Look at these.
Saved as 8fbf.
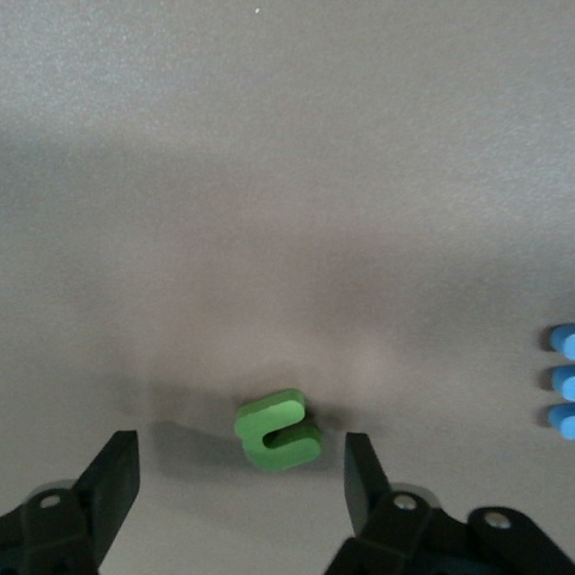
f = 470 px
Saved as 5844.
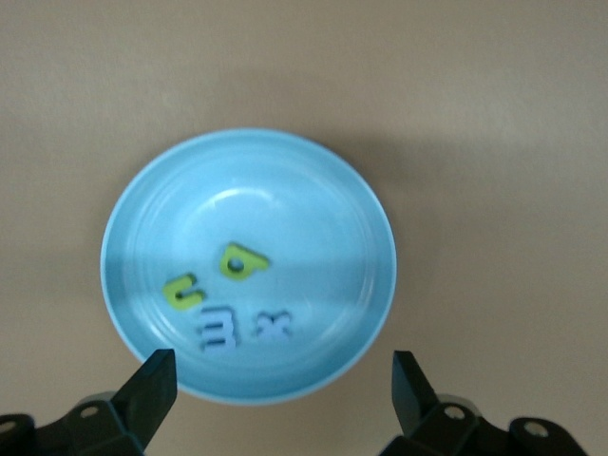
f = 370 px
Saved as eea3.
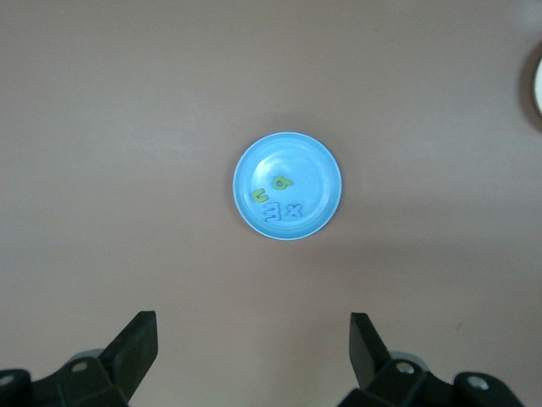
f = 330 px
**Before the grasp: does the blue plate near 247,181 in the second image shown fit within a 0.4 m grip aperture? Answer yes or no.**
Yes.

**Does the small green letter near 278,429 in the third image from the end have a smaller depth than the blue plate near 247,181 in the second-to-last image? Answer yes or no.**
Yes.

